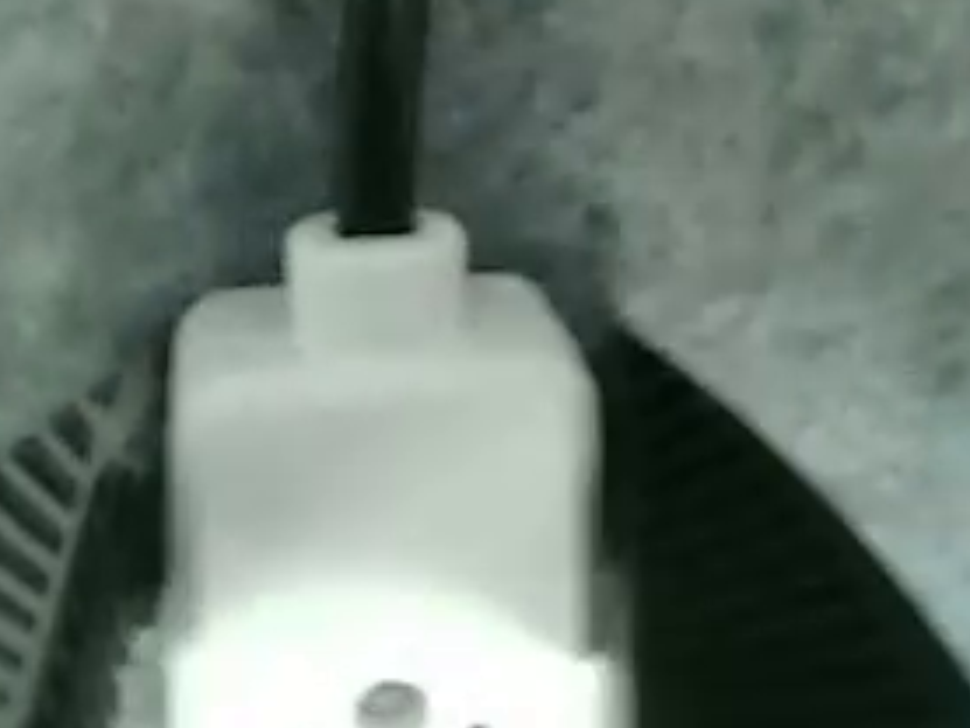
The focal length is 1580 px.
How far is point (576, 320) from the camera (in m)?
0.117
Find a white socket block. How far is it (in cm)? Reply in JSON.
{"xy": [386, 687], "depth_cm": 10.9}
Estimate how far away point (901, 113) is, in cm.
11.5
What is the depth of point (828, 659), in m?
0.091
